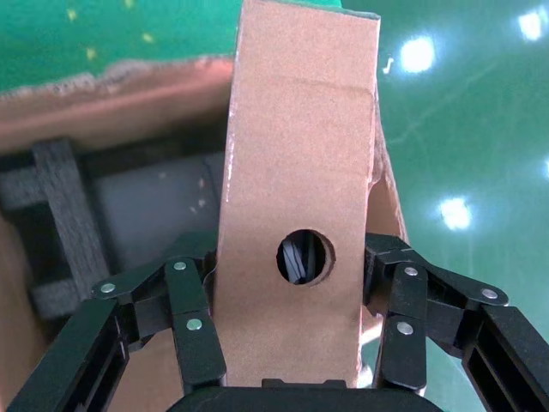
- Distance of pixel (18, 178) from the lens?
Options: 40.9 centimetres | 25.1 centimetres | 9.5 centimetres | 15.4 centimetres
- 40.9 centimetres
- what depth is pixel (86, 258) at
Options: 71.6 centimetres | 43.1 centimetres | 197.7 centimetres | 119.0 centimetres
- 43.1 centimetres
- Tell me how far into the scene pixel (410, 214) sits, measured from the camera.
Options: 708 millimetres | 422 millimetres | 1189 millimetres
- 708 millimetres
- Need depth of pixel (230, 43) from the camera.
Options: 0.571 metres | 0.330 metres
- 0.571 metres
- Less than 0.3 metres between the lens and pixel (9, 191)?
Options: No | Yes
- No
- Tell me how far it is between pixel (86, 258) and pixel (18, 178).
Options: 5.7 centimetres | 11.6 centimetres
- 11.6 centimetres
